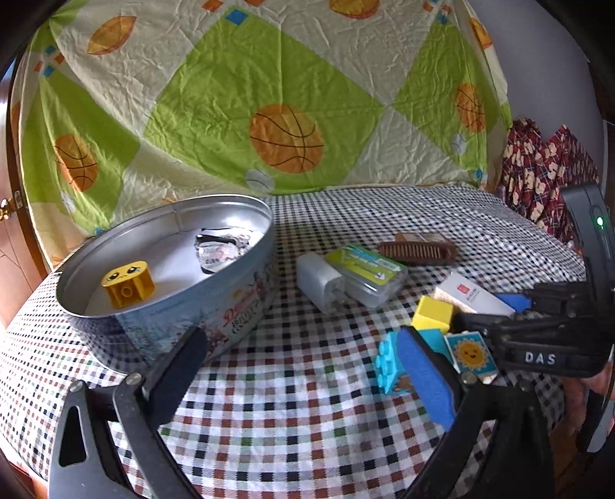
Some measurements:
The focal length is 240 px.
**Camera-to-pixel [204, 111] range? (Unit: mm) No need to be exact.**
approx. 367 mm

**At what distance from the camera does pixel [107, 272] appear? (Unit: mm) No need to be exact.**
approx. 256 mm

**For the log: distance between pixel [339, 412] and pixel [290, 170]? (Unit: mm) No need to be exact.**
approx. 466 mm

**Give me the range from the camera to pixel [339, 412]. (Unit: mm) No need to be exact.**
approx. 120 mm

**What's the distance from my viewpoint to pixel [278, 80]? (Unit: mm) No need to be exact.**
approx. 362 mm

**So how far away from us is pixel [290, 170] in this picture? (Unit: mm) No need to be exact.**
approx. 482 mm

